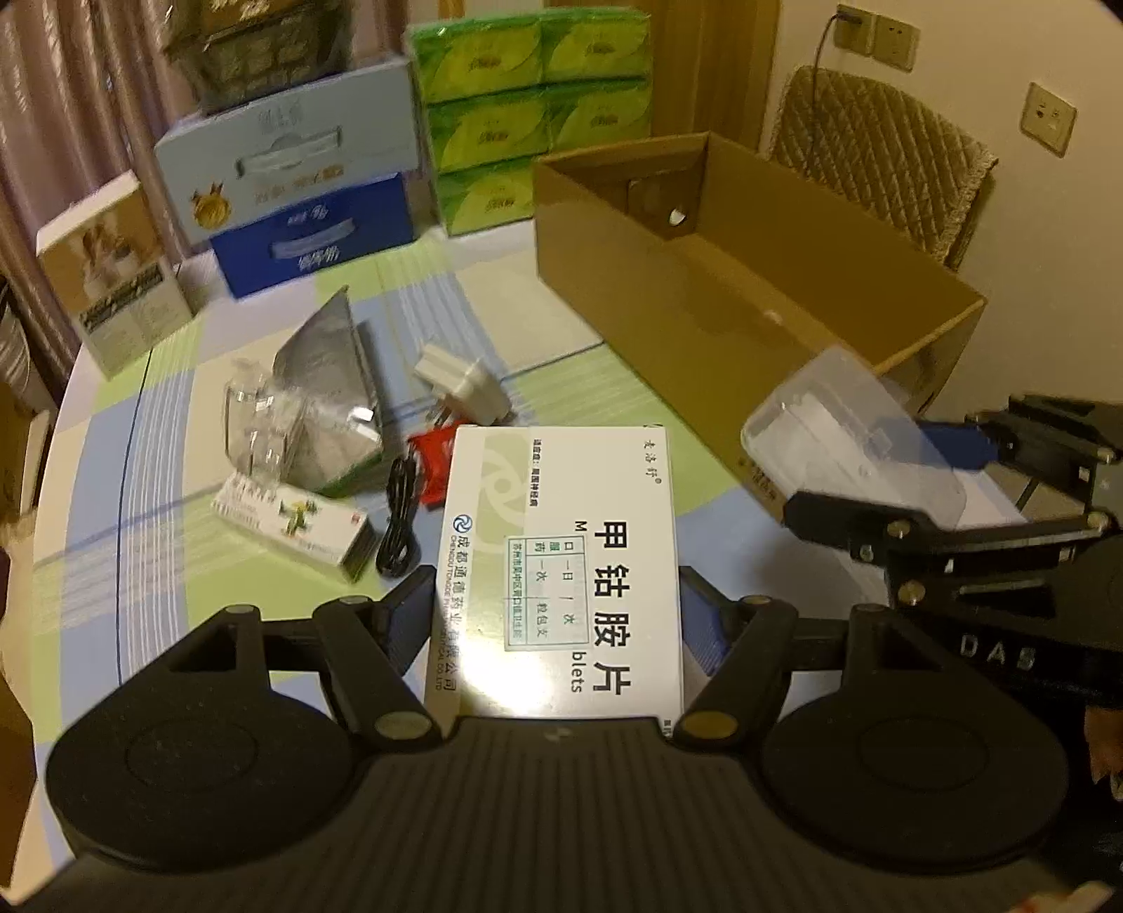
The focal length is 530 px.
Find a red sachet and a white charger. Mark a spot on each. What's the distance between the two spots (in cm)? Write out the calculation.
Red sachet: pixel (432, 457), depth: about 34.2 cm
White charger: pixel (467, 383), depth: about 33.7 cm
Difference in the image plane: about 5.4 cm
Depth difference = 34.2 - 33.7 = 0.5 cm
Distance = sqrt(difference in the image plane^2 + depth difference^2) = sqrt(5.4^2 + 0.5^2) = 5.4 cm
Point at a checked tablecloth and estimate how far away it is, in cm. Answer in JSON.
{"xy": [632, 394], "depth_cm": 40.1}
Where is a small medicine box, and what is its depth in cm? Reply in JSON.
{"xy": [295, 520], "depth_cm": 30.0}
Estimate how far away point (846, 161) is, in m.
0.699
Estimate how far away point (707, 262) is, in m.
0.520
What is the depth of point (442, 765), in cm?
5.3
